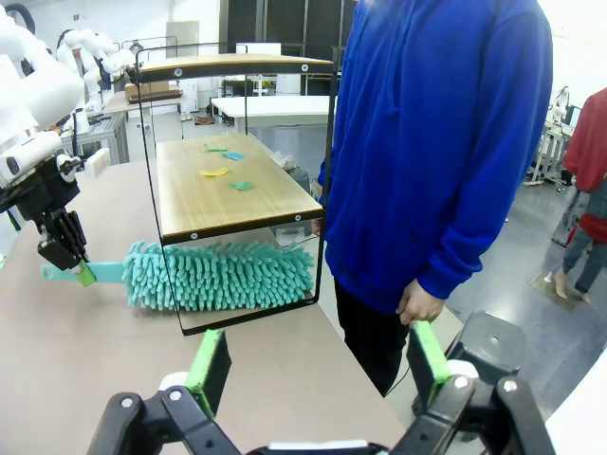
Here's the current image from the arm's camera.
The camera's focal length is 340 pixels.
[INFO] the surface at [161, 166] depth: 54.5 cm
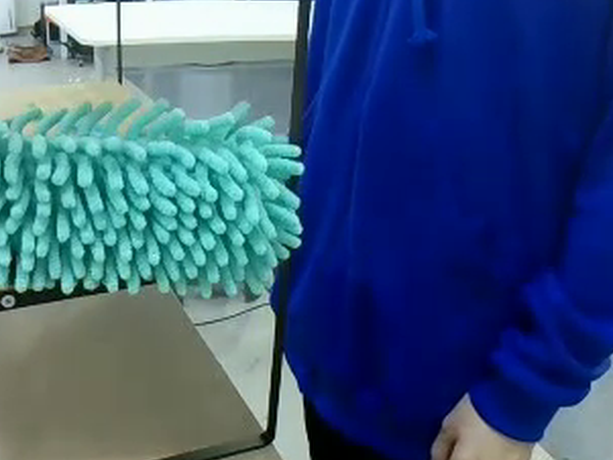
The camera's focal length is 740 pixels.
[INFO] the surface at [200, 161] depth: 38.4 cm
